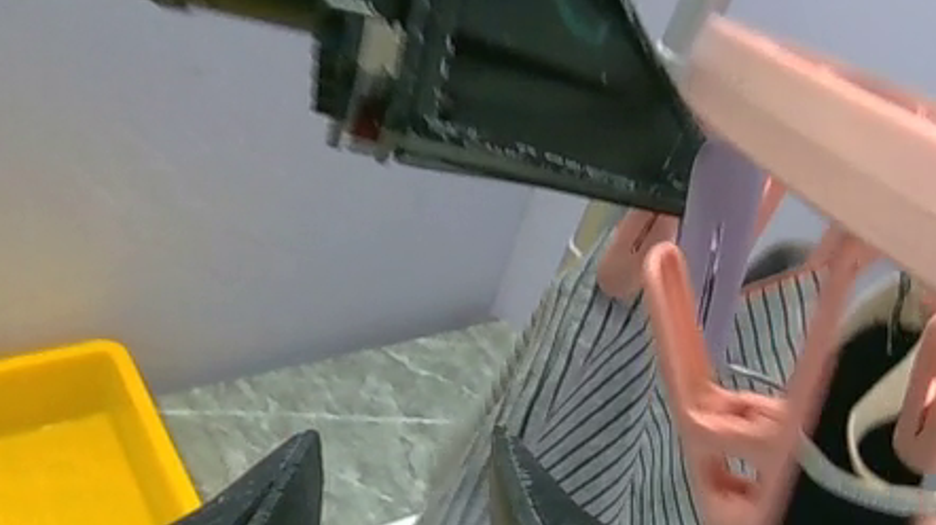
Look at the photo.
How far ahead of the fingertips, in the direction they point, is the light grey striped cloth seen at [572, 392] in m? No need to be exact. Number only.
0.06
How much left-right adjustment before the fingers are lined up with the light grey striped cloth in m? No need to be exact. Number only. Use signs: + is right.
0.04
